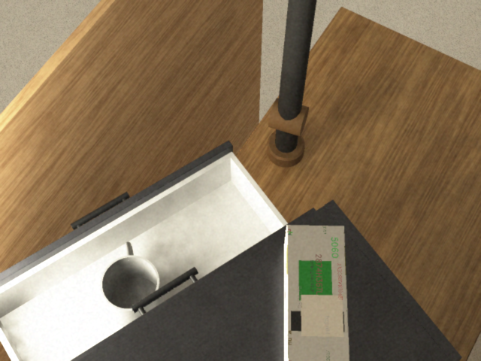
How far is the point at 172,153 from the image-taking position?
6.476 feet

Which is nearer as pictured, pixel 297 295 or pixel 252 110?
pixel 297 295

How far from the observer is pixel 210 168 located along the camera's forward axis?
1.302 m

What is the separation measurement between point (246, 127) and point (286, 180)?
797 mm

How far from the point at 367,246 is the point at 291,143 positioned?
1.867 ft

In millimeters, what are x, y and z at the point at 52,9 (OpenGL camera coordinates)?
(-658, 600, -2884)

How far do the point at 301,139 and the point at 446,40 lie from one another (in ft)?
4.442

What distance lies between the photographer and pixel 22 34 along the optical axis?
2831 millimetres

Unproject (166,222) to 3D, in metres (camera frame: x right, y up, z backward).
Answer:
(-0.121, -0.069, -1.342)

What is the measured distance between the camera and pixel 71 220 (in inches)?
64.56

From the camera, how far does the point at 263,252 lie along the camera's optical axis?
1072mm

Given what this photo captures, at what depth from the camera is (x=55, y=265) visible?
124.2 cm

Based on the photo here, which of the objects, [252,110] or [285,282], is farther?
[252,110]

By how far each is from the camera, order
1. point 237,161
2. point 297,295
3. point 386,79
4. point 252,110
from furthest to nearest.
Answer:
1. point 252,110
2. point 386,79
3. point 237,161
4. point 297,295

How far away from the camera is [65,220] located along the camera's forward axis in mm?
1618

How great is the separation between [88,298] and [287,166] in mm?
551

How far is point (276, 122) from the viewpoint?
1551mm

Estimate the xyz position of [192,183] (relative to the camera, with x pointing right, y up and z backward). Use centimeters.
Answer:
(-7.5, -0.4, -130.1)

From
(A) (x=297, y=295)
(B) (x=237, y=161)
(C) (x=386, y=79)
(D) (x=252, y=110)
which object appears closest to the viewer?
(A) (x=297, y=295)

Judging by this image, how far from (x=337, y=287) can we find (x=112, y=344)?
0.939 ft

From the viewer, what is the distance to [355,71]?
1.785 m

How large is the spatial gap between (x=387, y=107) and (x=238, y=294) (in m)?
0.818
